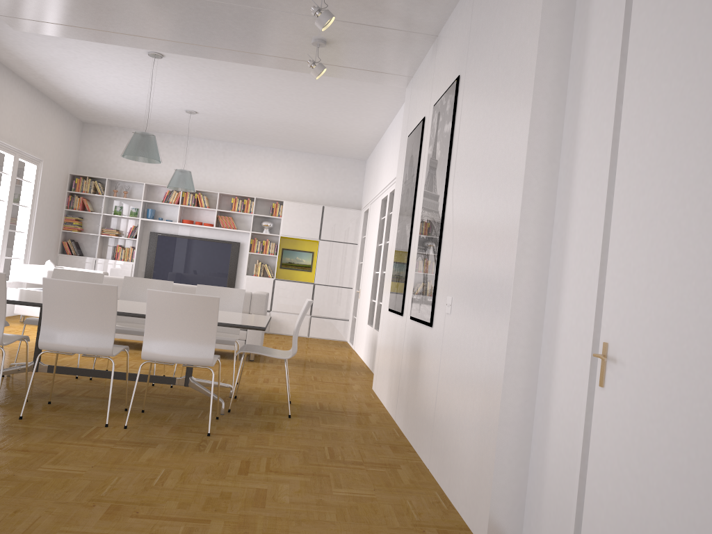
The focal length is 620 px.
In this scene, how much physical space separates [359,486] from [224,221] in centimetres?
855

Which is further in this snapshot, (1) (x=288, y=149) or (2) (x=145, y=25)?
(1) (x=288, y=149)

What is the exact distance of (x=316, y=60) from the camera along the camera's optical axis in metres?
6.30

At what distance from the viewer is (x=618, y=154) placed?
7.49 feet

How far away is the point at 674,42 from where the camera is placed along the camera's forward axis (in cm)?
201

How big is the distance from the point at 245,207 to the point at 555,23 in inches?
358

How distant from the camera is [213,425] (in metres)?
4.39

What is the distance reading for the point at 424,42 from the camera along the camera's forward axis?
18.1 ft

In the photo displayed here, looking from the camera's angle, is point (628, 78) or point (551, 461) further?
point (551, 461)

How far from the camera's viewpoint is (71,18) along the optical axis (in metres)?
5.91

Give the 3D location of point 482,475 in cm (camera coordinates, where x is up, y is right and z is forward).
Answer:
(-105, 60, 291)

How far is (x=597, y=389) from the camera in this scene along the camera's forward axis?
223 cm

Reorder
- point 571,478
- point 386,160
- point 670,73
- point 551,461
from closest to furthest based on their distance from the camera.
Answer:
point 670,73
point 571,478
point 551,461
point 386,160

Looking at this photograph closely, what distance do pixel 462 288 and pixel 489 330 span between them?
60cm

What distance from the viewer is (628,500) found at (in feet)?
6.43

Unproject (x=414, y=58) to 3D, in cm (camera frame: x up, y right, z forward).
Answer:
(188, 56, 593)

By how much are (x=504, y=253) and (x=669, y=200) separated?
1093mm

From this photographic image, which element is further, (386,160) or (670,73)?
(386,160)

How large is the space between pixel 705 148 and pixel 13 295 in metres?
4.77

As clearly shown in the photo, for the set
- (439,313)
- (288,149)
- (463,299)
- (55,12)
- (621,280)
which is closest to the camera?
(621,280)

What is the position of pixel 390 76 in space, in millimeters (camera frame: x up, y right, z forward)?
(1874, 364, 6519)

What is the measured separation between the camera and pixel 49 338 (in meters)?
4.03

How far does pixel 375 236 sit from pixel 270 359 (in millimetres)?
2484
